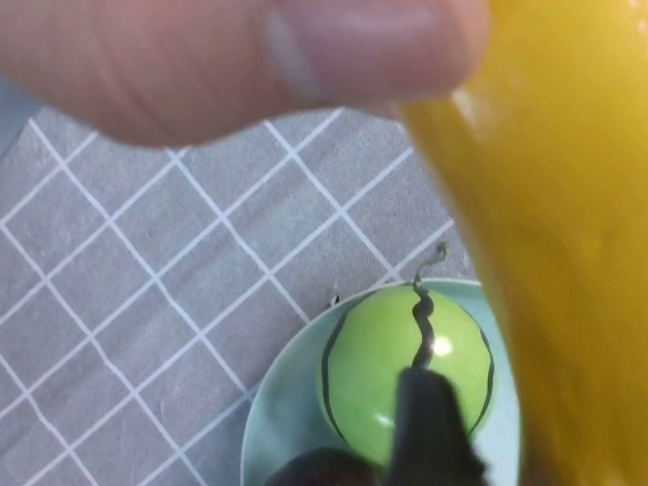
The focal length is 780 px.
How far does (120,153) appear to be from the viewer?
43.1 cm

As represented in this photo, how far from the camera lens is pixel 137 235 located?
42.6 centimetres

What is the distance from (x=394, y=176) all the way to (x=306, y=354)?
0.327 feet

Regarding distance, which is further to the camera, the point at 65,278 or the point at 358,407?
the point at 65,278

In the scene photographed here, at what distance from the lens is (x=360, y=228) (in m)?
0.394

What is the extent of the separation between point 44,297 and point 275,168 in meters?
0.154

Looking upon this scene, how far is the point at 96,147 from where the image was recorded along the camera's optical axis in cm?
43.5

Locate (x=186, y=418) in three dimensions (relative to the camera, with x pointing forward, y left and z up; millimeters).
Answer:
(415, 74, -94)

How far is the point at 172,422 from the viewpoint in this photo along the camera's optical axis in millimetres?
417

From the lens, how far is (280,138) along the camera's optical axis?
1.335 feet

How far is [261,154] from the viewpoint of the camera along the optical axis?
40.9 cm

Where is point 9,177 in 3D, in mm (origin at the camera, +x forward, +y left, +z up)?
(448, 181, 38)

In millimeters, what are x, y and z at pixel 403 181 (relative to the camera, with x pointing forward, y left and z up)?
(389, -39, 30)

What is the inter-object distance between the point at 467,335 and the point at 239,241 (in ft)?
0.466

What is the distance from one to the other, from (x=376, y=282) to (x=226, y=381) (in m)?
0.097

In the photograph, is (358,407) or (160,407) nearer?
(358,407)

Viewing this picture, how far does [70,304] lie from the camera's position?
17.14 inches

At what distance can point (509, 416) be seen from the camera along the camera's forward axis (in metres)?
0.371

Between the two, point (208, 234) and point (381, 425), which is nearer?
point (381, 425)

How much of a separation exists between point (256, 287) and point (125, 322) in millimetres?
79
